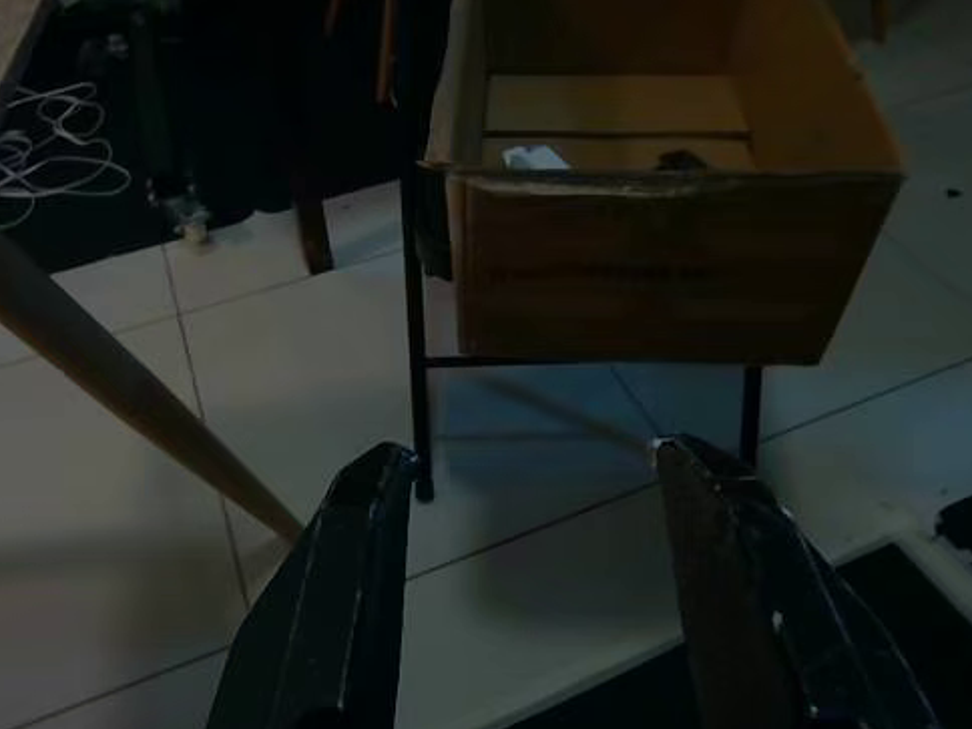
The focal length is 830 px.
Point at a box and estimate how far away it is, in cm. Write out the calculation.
Position in the image: (661, 237)
Opposite edges: (428, 144), (894, 144)
Apparent size = 894 - 428 = 466 px
Physical size ≈ 31.2 cm
Depth = focal length · physical size / apparent size = 830 · 31.2 / 466 = 55.6 cm
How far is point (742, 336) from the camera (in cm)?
59.9
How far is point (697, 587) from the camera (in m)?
0.091
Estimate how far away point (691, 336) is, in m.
0.602
